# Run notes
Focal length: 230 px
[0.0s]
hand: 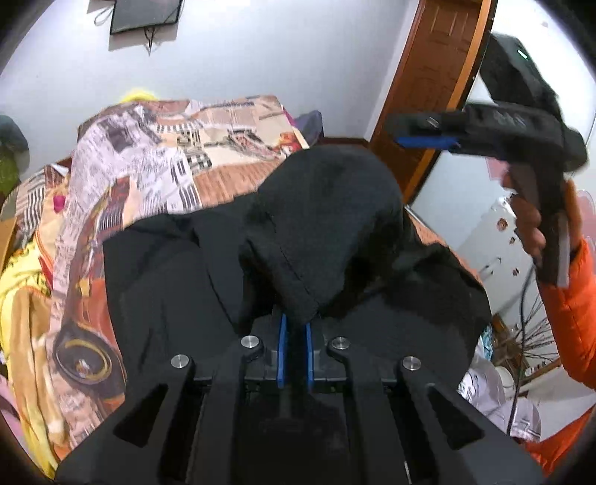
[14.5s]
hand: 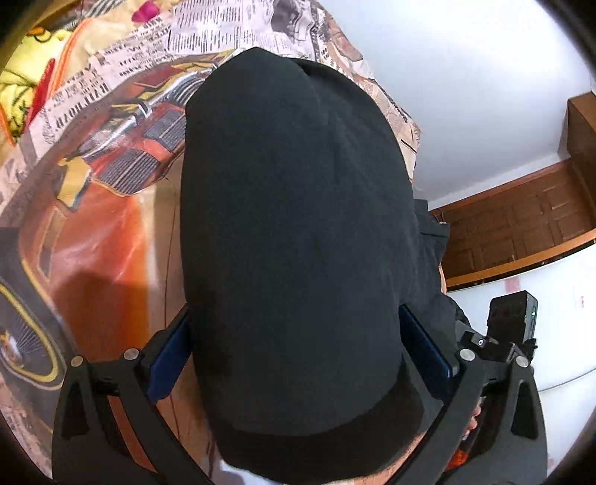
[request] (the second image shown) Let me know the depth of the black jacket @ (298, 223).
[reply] I'd say 3.7 in.
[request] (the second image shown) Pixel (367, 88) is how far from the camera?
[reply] It's 17.6 in away.
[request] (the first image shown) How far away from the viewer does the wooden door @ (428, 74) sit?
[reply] Roughly 52.3 in from the viewpoint.
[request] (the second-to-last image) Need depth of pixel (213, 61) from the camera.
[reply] It's about 39.2 in away.
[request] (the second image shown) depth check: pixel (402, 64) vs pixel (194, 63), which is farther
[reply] Pixel (402, 64).
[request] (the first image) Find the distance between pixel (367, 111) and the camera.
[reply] 77.3 in from the camera.
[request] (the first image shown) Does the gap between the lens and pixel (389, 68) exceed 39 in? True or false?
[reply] True.
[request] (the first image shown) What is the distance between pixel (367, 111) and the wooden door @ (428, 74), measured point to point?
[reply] Approximately 30.3 in.
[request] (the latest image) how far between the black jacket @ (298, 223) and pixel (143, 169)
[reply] The distance is about 5.9 in.
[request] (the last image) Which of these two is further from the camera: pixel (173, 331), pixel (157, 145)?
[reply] Pixel (157, 145) is the more distant one.
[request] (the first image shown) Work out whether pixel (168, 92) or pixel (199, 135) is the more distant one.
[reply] Pixel (168, 92), I'd say.
